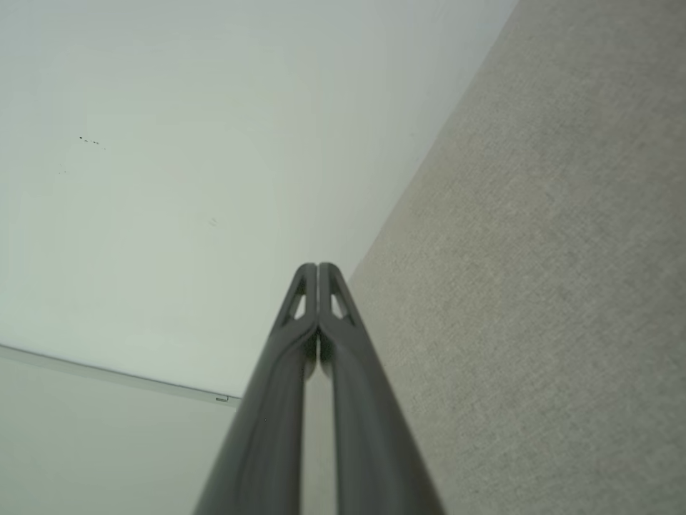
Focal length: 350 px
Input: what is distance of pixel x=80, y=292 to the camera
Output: It's about 0.805 meters away.
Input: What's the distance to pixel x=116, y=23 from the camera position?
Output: Roughly 0.490 meters.
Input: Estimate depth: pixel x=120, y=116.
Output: Maybe 0.572 meters.
